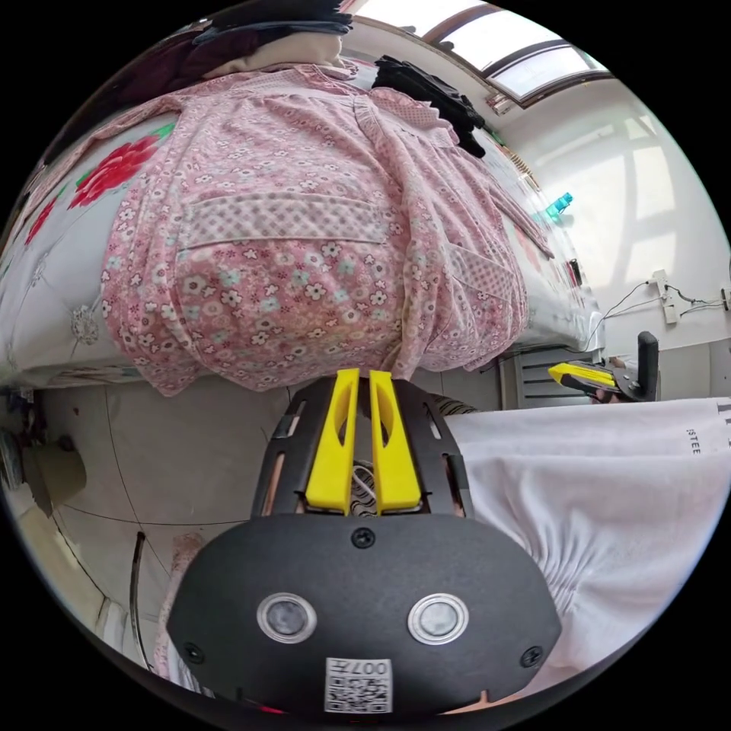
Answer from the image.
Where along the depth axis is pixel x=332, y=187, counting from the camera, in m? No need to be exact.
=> About 0.16 m from the camera.
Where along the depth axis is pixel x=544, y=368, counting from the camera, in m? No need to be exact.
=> About 1.33 m from the camera.
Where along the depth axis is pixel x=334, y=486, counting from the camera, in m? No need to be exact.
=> About 0.06 m from the camera.
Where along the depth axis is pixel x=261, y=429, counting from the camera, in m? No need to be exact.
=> About 0.92 m from the camera.
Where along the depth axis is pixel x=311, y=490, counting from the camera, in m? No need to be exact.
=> About 0.06 m from the camera.
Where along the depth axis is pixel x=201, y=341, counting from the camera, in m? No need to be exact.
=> About 0.14 m from the camera.
